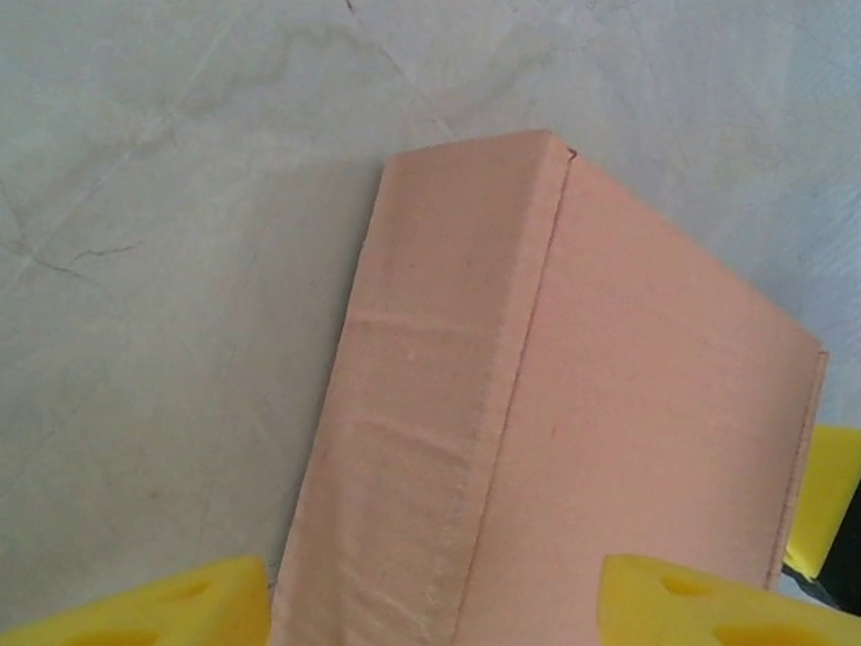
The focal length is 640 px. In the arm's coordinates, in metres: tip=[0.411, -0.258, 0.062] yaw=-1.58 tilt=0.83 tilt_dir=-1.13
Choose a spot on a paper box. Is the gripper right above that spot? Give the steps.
Paper box: at (561, 390)
Where the gripper would land: (392, 569)
Error right in the picture ≈ 0.029 m
Error up in the picture ≈ 0.025 m
Picture right, in the arm's axes = (cos(yaw), sin(yaw)) = (cos(-1.58), sin(-1.58)) = (-0.009, -1.000)
Picture up, in the arm's axes = (-sin(yaw), cos(yaw)) = (1.000, -0.009)
Move = error right × picture right + error up × picture up = 0.029 × (-0.009, -1.000) + 0.025 × (1.000, -0.009) = (0.025, -0.029) m
Target = tip + move = (0.411, -0.258) + (0.025, -0.029) = (0.436, -0.287) m
Length of the move = √(0.025² + (-0.029)²) = 0.038 m
Lined up (within 0.02 m)? 0.038 ≥ 0.02, so no
